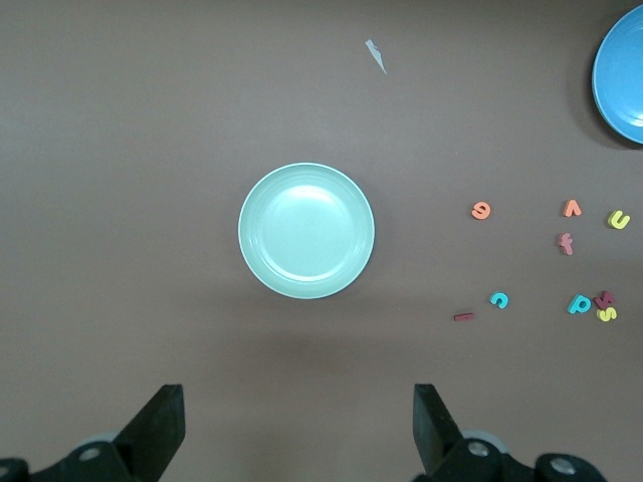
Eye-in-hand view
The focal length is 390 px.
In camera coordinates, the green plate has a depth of 580 mm.
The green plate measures 197 mm across.
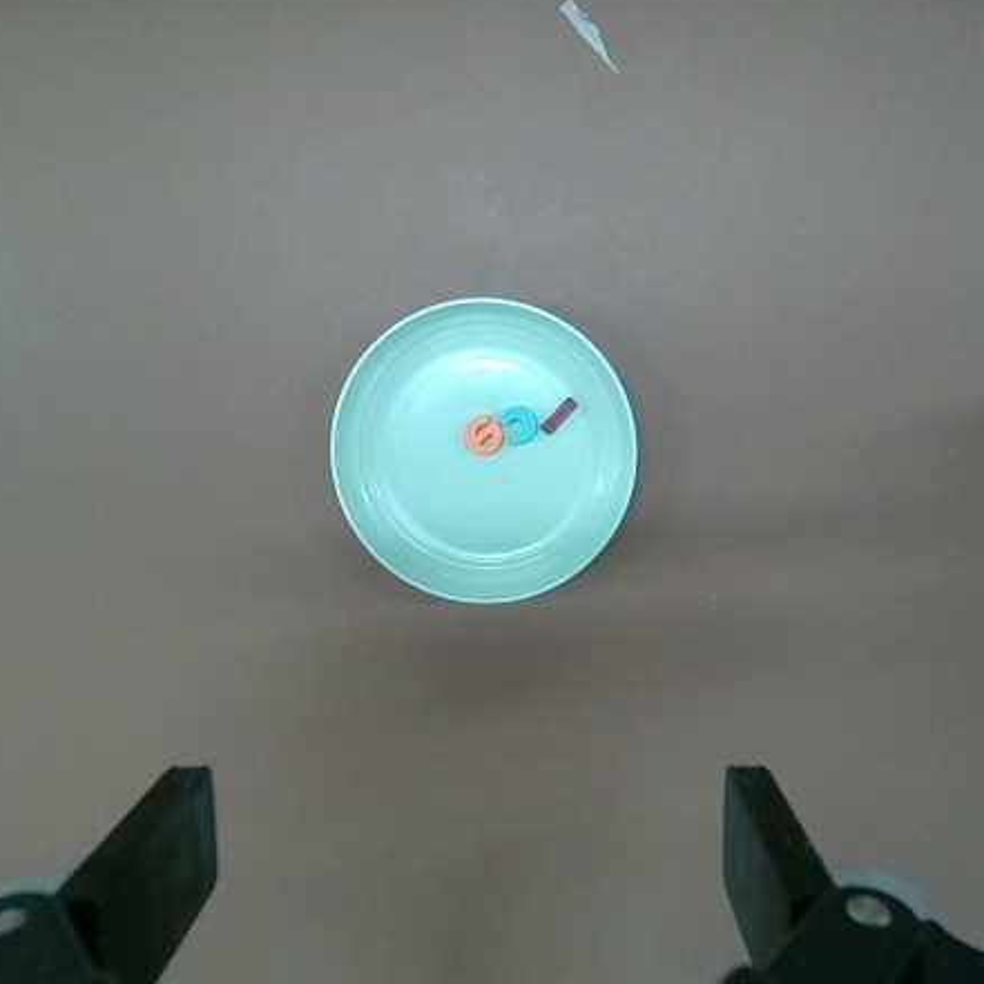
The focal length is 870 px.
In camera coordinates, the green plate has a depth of 578 mm.
